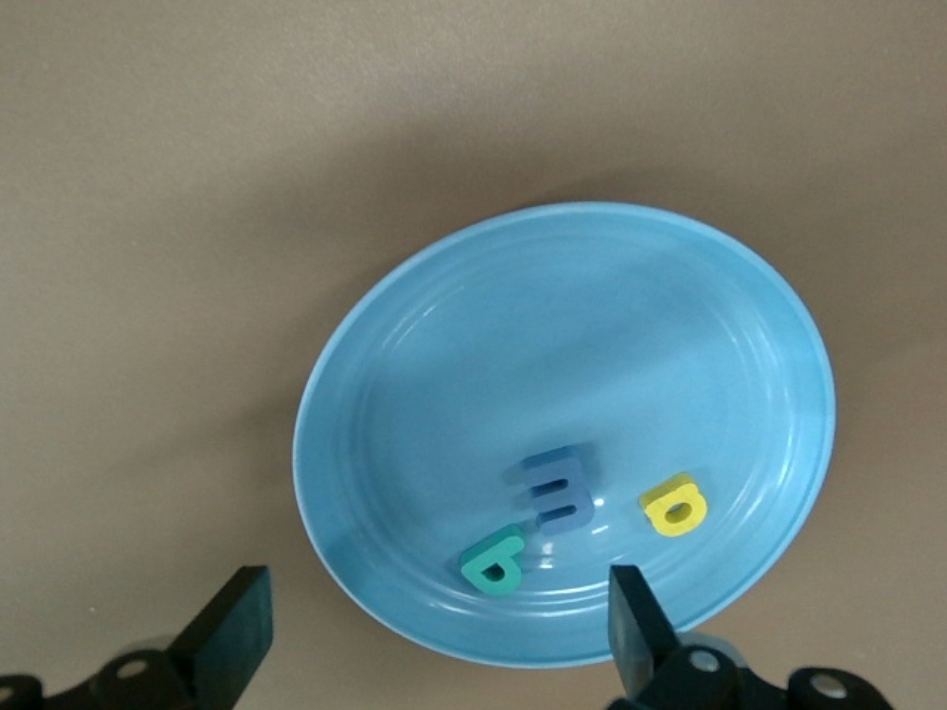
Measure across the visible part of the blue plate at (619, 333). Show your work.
Physical size ~ 19.2 cm
Opposite edges: (306, 527), (818, 339)
Size in the image = sqrt((818 - 306)**2 + (527 - 339)**2) = 545 px
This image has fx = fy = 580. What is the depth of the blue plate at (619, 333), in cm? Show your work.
Distance from the camera = focal length * physical size / size in the image = 580 * 19.2 / 545 = 20.4 cm
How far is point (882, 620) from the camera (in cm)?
28.9
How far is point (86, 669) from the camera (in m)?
0.263
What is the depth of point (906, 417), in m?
0.241
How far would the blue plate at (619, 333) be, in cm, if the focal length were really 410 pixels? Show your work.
Distance from the camera = focal length * physical size / size in the image = 410 * 19.2 / 545 = 14.4 cm
